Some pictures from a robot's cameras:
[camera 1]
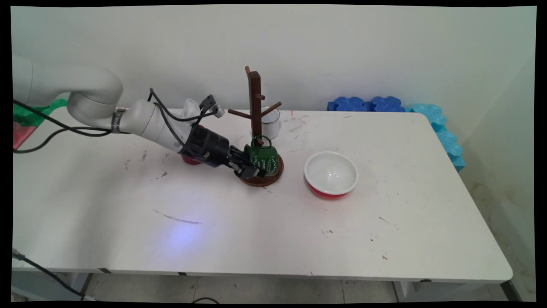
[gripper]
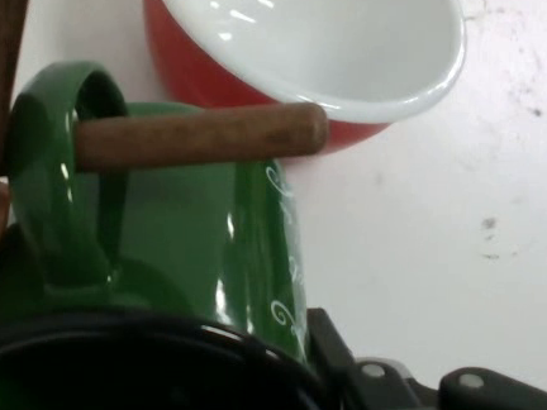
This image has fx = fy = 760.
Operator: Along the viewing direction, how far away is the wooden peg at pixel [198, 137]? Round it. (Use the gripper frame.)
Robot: Approx. 14 centimeters
